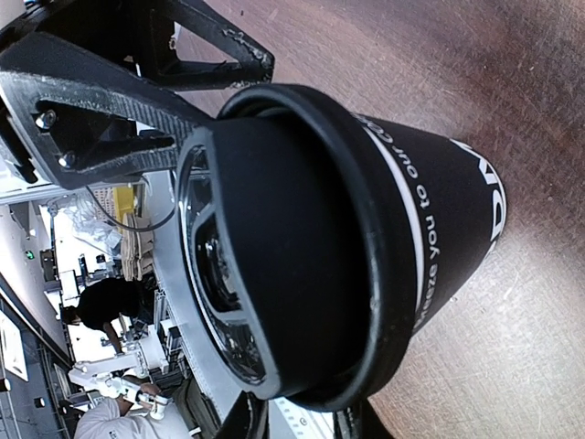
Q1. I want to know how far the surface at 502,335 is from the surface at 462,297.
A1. 3.1 cm

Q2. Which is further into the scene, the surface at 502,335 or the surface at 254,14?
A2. the surface at 254,14

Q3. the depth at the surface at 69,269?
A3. 292.7 cm

